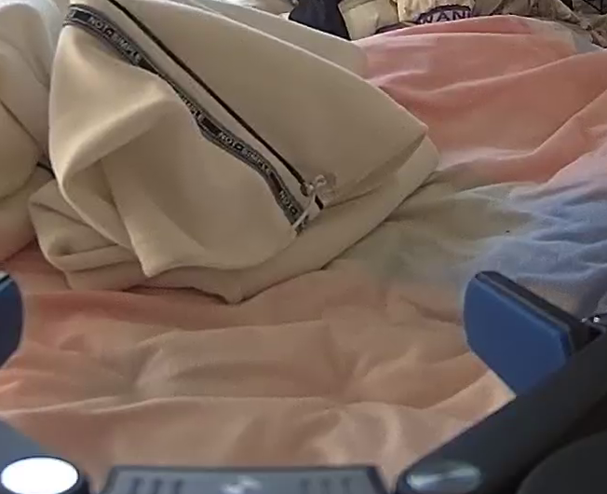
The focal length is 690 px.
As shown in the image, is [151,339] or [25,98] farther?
[25,98]

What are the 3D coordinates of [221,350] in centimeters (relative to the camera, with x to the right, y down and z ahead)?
(-4.3, 5.6, 36.7)

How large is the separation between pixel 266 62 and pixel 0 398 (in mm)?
254

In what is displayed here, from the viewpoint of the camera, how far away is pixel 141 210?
0.391 metres

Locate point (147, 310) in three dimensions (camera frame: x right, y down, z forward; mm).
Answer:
(-91, 39, 403)

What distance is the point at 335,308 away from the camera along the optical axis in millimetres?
417

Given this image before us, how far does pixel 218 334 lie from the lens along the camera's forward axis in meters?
0.381

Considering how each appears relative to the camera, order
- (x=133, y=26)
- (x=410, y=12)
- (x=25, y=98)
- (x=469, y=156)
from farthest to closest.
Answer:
(x=410, y=12), (x=469, y=156), (x=25, y=98), (x=133, y=26)

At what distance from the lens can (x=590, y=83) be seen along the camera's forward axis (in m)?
0.634

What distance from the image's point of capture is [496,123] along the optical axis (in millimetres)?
605

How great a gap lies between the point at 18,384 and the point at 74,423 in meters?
0.053

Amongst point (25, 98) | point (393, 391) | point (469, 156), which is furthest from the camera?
point (469, 156)

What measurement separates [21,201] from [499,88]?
0.432m

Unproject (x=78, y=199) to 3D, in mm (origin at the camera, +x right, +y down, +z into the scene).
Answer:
(-129, -25, 383)

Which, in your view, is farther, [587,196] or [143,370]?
[587,196]

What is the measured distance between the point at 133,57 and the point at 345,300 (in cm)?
19.6

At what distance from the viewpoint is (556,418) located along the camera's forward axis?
0.071 meters

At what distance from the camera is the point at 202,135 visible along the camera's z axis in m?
0.400

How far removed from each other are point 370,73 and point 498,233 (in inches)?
10.46

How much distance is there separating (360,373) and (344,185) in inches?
5.66

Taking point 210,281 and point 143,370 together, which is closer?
point 143,370

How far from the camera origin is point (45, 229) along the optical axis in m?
0.425

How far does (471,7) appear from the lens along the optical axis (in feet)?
3.950
